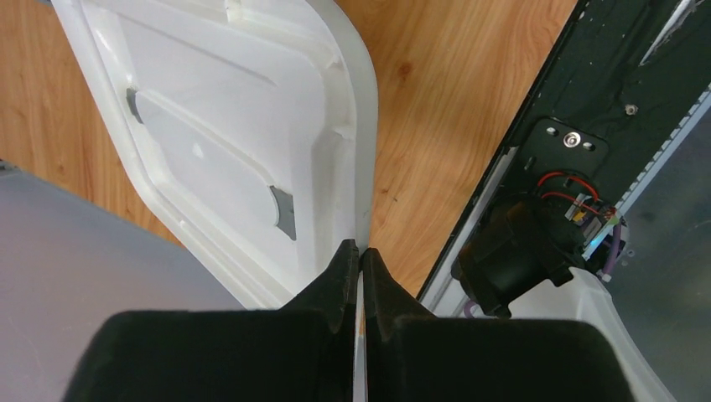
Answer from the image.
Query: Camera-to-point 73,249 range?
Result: Approximately 52.2cm
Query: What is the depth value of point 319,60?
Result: Approximately 11.5cm
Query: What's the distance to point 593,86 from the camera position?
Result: Approximately 31.6cm
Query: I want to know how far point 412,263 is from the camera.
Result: Approximately 43.9cm
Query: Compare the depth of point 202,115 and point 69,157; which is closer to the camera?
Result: Point 202,115
